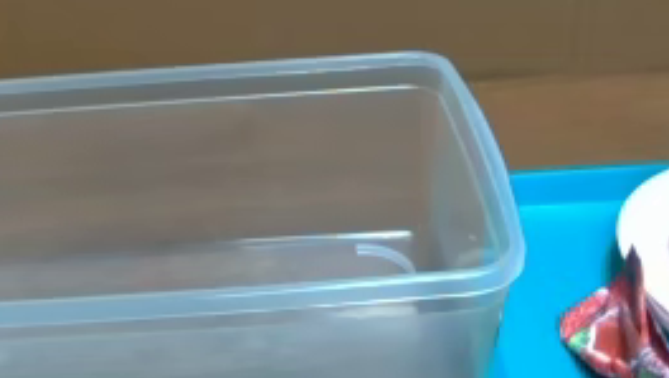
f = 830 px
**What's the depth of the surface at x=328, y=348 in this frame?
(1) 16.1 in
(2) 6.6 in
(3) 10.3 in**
3

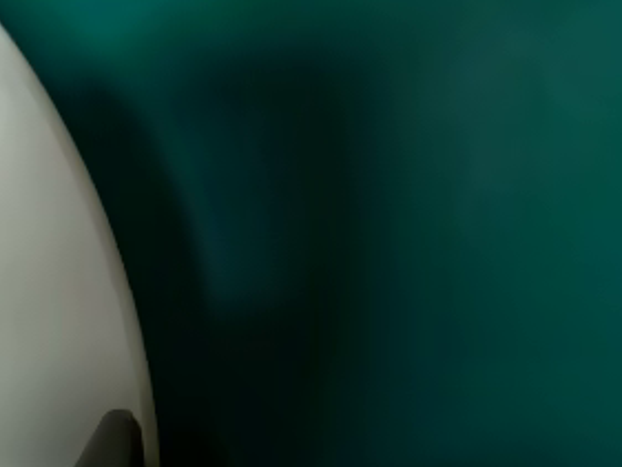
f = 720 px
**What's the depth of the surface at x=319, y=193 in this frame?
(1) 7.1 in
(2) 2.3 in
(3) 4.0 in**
3

